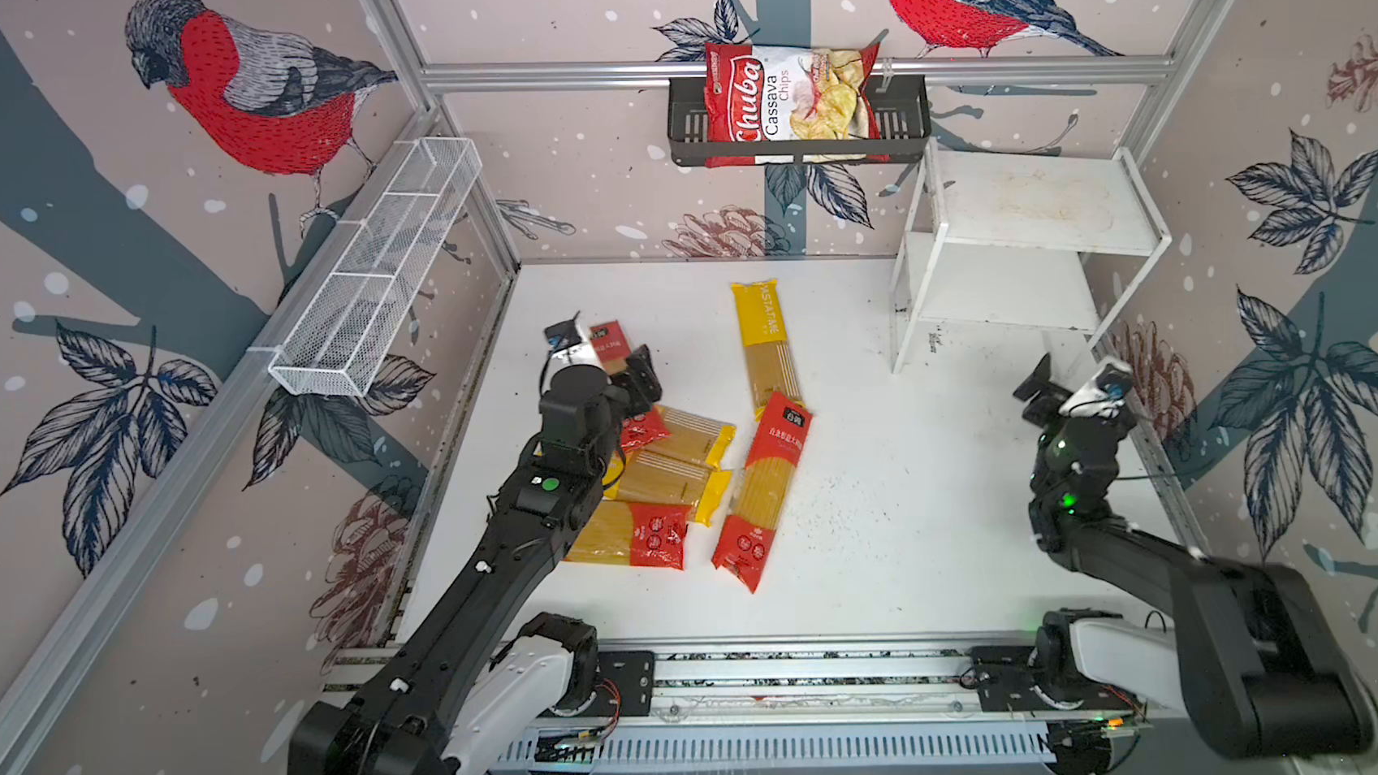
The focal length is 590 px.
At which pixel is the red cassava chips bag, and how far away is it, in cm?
(774, 101), 88.7 cm
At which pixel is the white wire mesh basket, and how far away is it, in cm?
(338, 339), 71.7 cm
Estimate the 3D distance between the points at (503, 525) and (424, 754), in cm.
17.9
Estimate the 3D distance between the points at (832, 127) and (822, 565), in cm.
64.4
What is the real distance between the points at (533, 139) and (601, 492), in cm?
71.4
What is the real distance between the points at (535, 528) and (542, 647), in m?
0.189
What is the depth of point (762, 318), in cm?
110.9
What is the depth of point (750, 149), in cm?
90.4
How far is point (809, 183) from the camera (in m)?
1.154
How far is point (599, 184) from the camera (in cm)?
115.2
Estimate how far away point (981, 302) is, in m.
0.952
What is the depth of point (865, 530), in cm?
87.8
